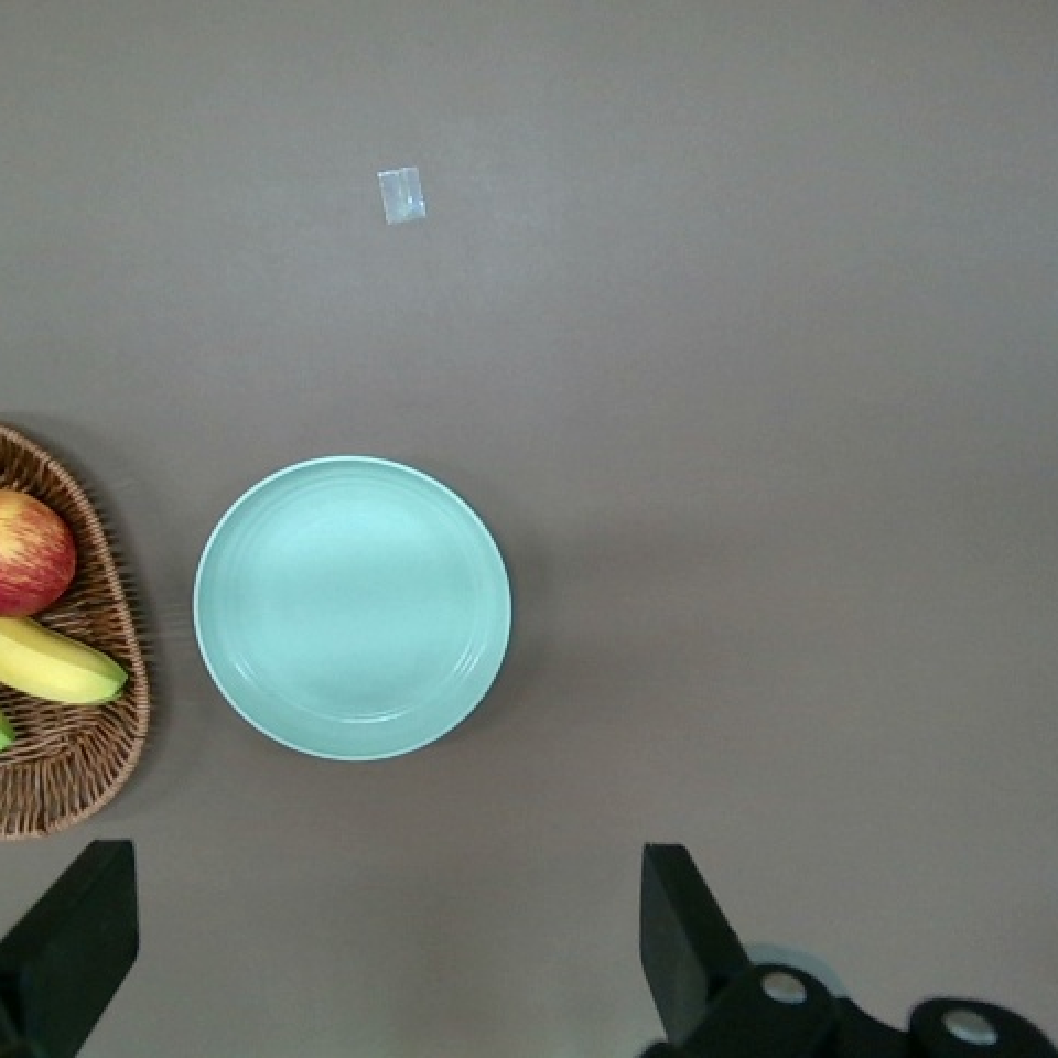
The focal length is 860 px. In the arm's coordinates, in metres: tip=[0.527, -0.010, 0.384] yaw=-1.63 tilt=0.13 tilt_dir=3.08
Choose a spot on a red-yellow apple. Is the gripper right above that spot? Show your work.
Red-yellow apple: at (5, 549)
Going straight down, the gripper lands at: (429, 505)
Error right in the picture: about -0.236 m
Error up in the picture: about -0.009 m
Picture right, in the arm's axes = (cos(yaw), sin(yaw)) = (cos(-1.63), sin(-1.63)) = (-0.059, -0.998)
Picture up, in the arm's axes = (-sin(yaw), cos(yaw)) = (0.998, -0.059)
Move = error right * picture right + error up * picture up = -0.236 * (-0.059, -0.998) + (-0.009) * (0.998, -0.059) = (0.005, 0.236) m
Goal = tip + move = (0.527, -0.010) + (0.005, 0.236) = (0.532, 0.226) m
Distance to move = sqrt(0.005^2 + 0.236^2) = 0.236 m
Lined up (within 0.02 m)? 0.236 >= 0.02, so no
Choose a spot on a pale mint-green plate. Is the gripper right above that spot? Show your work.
Pale mint-green plate: at (353, 596)
Going straight down, the gripper lands at: (429, 505)
Error right in the picture: about -0.050 m
Error up in the picture: about -0.059 m
Picture right, in the arm's axes = (cos(yaw), sin(yaw)) = (cos(-1.63), sin(-1.63)) = (-0.059, -0.998)
Picture up, in the arm's axes = (-sin(yaw), cos(yaw)) = (0.998, -0.059)
Move = error right * picture right + error up * picture up = -0.050 * (-0.059, -0.998) + (-0.059) * (0.998, -0.059) = (-0.056, 0.053) m
Goal = tip + move = (0.527, -0.010) + (-0.056, 0.053) = (0.471, 0.043) m
Distance to move = sqrt((-0.056)^2 + 0.053^2) = 0.077 m
Lined up (within 0.02 m)? 0.077 >= 0.02, so no
